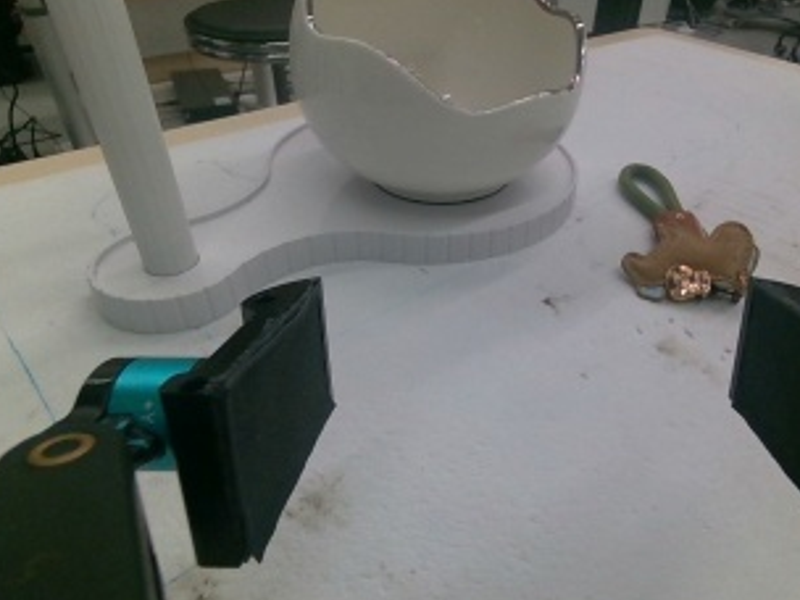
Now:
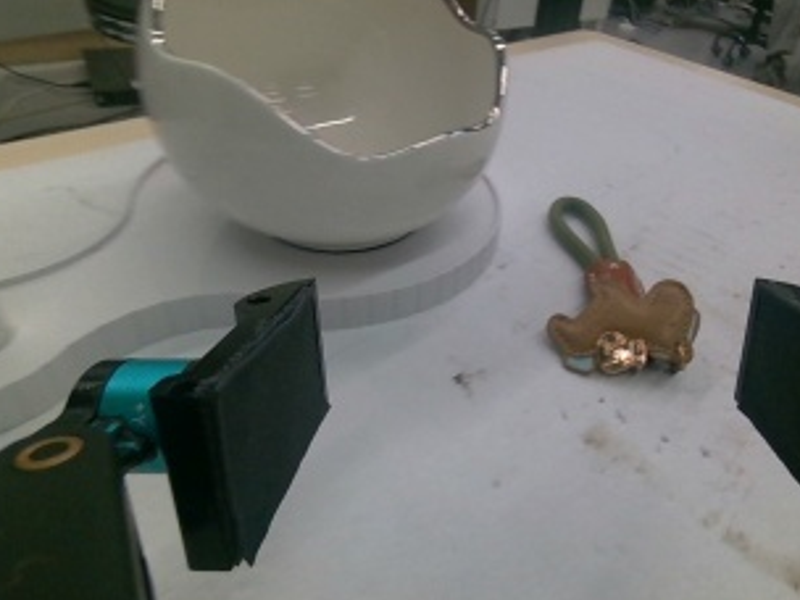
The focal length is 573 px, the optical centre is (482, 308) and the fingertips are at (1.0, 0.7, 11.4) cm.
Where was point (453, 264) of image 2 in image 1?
[539, 212]
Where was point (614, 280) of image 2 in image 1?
[681, 225]
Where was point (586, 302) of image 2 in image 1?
[656, 244]
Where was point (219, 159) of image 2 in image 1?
[357, 118]
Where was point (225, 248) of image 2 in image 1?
[348, 199]
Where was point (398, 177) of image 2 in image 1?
[498, 132]
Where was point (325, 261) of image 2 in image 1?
[430, 210]
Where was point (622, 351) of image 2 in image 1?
[689, 282]
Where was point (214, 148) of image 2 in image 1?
[354, 109]
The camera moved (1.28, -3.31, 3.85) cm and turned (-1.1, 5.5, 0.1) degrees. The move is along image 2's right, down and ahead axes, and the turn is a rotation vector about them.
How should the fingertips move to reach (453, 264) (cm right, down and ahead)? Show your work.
Same point in image 1: (539, 212)
Lens distortion: small
Without the rotation = (539, 212) rotated by (1.1, -5.5, -0.1) degrees = (484, 201)
Disparity in y = 201 - 264 = -63 px
Pixels from centre = 201 - 308 = -107 px
Depth = (focal length × move down - pixels from centre × move ahead) / disparity = (573 × (-3.31) - (-107) × 3.85) / (-63) = (-1896.63 - (-411.95)) / (-63) = -1484.68 / (-63) = 23.6 cm
Right of the camera = (x - centre x) × depth / focal length = (453 - 482) × 23.6 / 573 = -1.2 cm
Down from the camera = (y - centre y) × depth / focal length = (264 - 308) × 23.6 / 573 = -1.8 cm
From the fingertips = (right, down, depth) - fingertips = (-1.2, -1.8, 23.6) - (1.0, 0.7, 11.4) = (-2.2, -2.5, 12.2) cm
If I closed now, would that point be between the fingertips? no
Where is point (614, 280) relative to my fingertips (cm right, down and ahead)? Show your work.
Same point in image 1: (681, 225)
Lens distortion: small
Without the rotation = (681, 225) rotated by (1.1, -5.5, -0.1) degrees = (622, 216)
Disparity in y = 216 - 280 = -64 px
Pixels from centre = 216 - 308 = -92 px
Depth = (focal length × move down - pixels from centre × move ahead) / disparity = (573 × (-3.31) - (-92) × 3.85) / (-64) = (-1896.63 - (-354.2)) / (-64) = -1542.43 / (-64) = 24.1 cm
Right of the camera = (x - centre x) × depth / focal length = (614 - 482) × 24.1 / 573 = 5.6 cm
Down from the camera = (y - centre y) × depth / focal length = (280 - 308) × 24.1 / 573 = -1.2 cm
From the fingertips = (right, down, depth) - fingertips = (5.6, -1.2, 24.1) - (1.0, 0.7, 11.4) = (4.6, -1.9, 12.7) cm
If I closed now, would that point be between the fingertips? no
